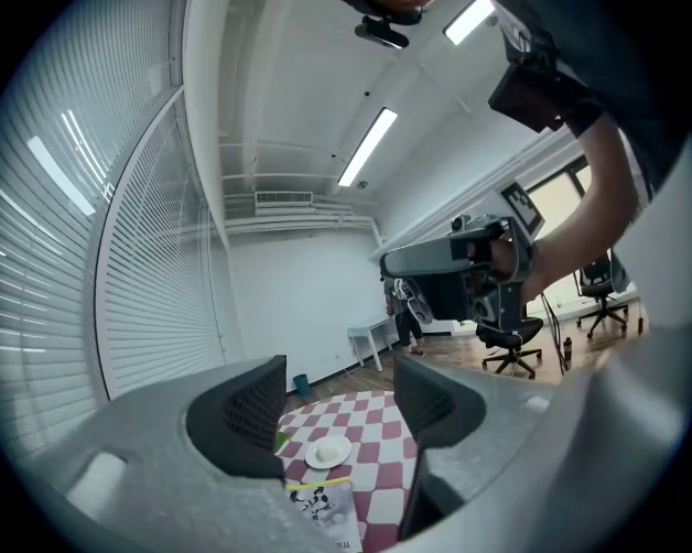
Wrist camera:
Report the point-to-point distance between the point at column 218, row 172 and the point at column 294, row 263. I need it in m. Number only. 1.89
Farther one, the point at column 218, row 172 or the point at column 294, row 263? point at column 294, row 263
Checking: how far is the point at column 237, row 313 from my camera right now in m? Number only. 2.18
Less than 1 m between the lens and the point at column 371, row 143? no
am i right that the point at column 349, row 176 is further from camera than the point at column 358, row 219 no
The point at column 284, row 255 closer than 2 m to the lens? no
